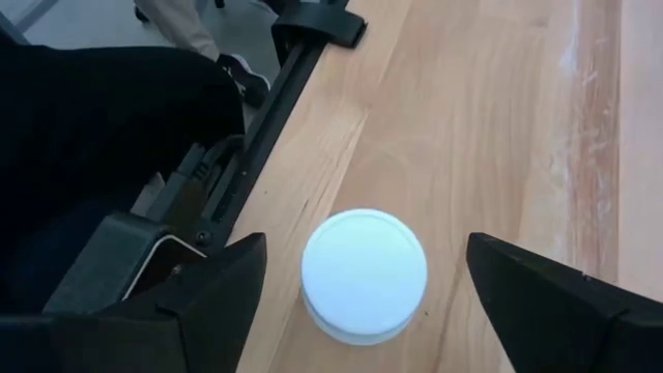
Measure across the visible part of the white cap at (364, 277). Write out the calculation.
Real span ≈ 3.3 cm
Endpoints: (301, 277), (426, 277)
Span in the image = 426 - 301 = 125 px
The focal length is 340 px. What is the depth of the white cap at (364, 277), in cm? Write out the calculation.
Distance = focal length · real span / span in the image = 340 · 3.3 / 125 = 9.0 cm
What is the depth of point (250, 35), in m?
1.31
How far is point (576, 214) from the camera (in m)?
0.17
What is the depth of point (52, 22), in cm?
140.1
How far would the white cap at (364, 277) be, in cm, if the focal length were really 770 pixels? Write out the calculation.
Distance = focal length · real span / span in the image = 770 · 3.3 / 125 = 20.3 cm
